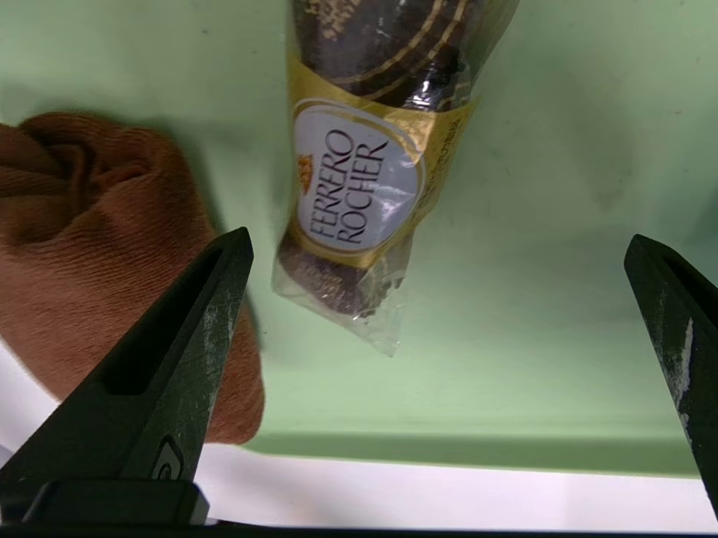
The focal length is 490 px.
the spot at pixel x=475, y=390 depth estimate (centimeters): 19.4
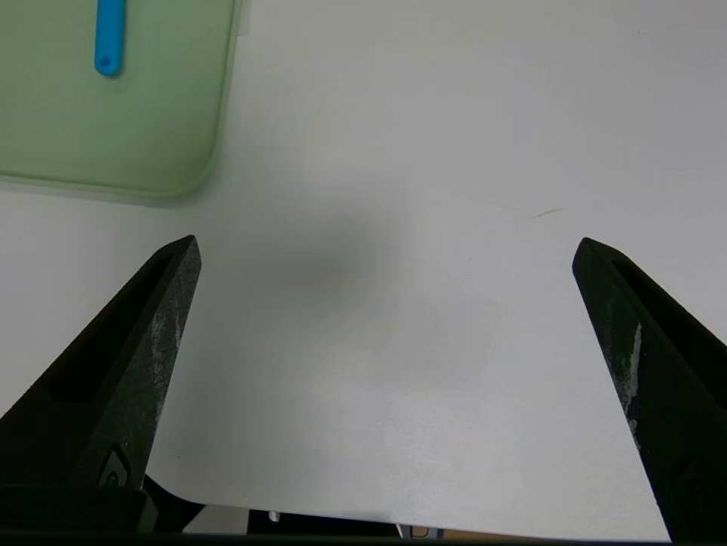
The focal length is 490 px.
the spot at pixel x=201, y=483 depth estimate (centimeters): 27.3
